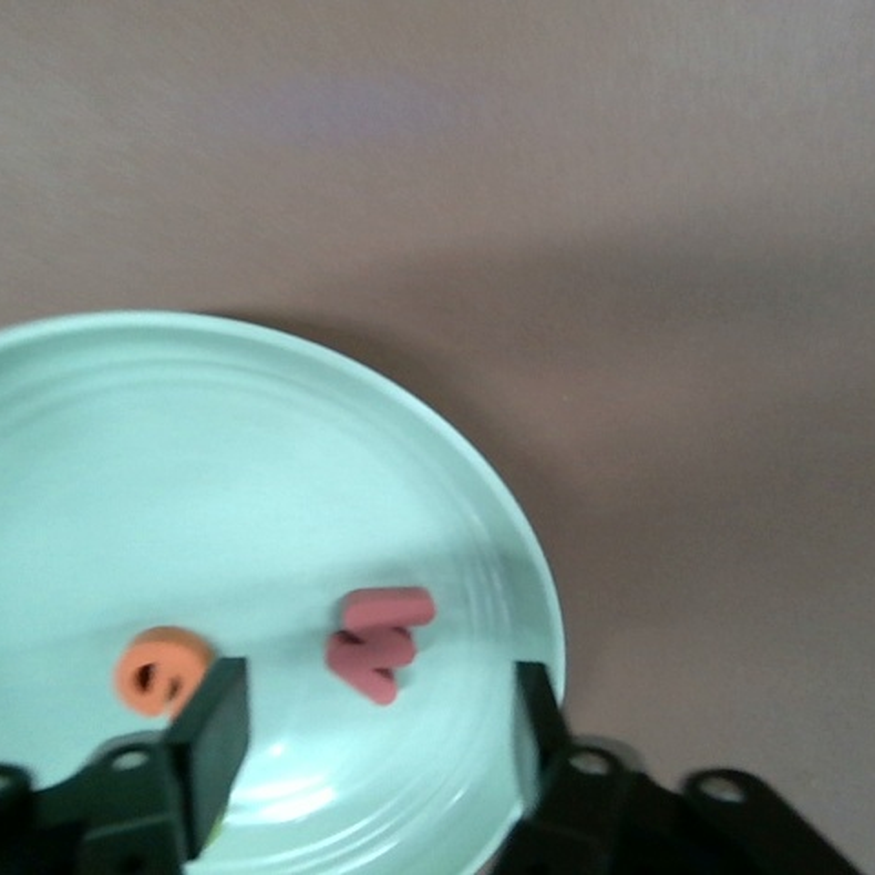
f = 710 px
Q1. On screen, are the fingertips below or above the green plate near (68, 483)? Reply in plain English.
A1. The fingertips appear below the green plate near (68, 483) in the photo.

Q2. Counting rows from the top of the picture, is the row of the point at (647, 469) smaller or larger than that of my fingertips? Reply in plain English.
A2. The row number is smaller for the point at (647, 469).

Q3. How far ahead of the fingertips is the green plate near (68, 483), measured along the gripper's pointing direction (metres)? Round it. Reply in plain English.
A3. Counting only the direction the gripper points, the green plate near (68, 483) is ahead of the jaw tips by 0.02 m.

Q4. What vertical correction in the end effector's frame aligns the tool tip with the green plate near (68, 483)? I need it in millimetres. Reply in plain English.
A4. The TCP, moving up or down in the tool frame to center on the green plate near (68, 483), needs to go 47 mm up.

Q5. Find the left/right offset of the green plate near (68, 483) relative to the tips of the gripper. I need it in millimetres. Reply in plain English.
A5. Taken left-right from the claw, the green plate near (68, 483) is located 81 mm left.

